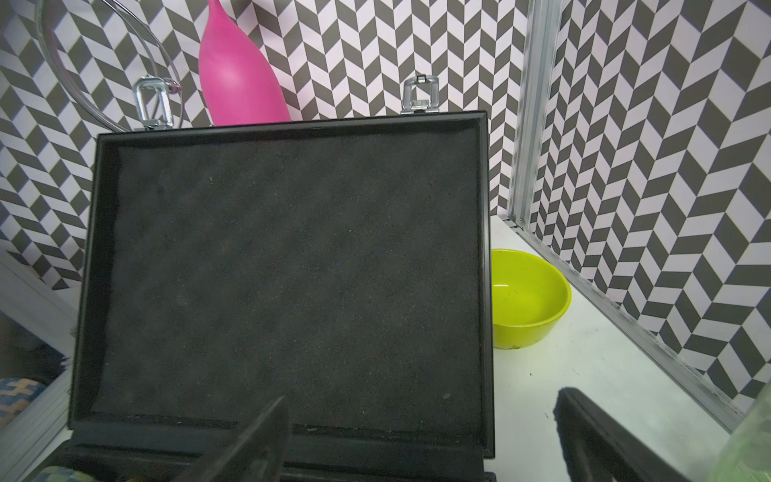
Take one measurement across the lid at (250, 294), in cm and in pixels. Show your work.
Real size ≈ 28.4 cm
Edge pixels: (82, 298), (489, 290)
Size in the image = √((489 − 82)² + (298 − 290)²) = 407 px
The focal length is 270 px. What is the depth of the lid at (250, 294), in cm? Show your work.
Distance from the camera = focal length × real size ÷ size in the image = 270 × 28.4 ÷ 407 = 18.8 cm
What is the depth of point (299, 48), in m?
0.368
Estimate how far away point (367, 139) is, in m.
0.191
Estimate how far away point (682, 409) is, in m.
0.220
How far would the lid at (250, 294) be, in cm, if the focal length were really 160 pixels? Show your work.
Distance from the camera = focal length × real size ÷ size in the image = 160 × 28.4 ÷ 407 = 11.2 cm
